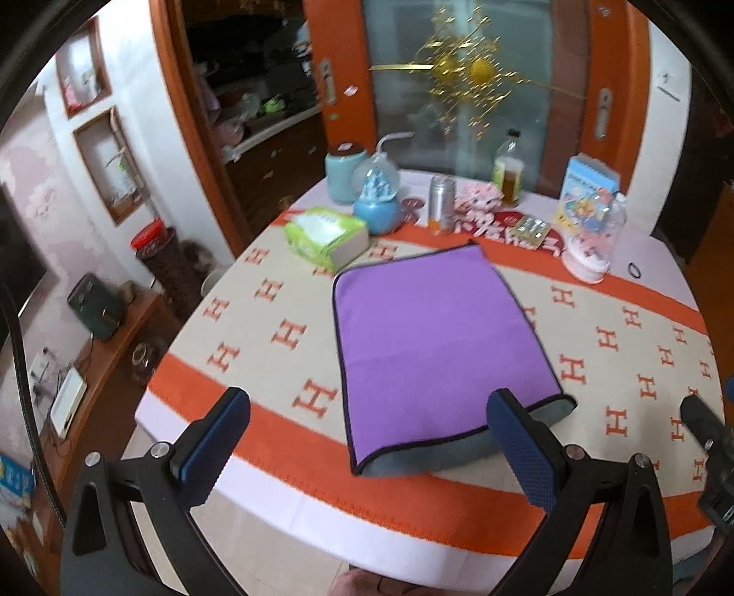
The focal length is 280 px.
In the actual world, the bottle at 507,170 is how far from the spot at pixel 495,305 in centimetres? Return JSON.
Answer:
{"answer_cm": 35.7}
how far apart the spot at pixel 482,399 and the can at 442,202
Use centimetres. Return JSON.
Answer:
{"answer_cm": 36.0}
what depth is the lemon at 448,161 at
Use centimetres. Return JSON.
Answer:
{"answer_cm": null}
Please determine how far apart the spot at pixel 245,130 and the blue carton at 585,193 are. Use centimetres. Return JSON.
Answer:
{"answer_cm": 161.3}
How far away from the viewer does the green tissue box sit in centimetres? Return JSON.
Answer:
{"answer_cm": 46.9}
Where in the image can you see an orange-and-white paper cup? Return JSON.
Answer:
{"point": null}
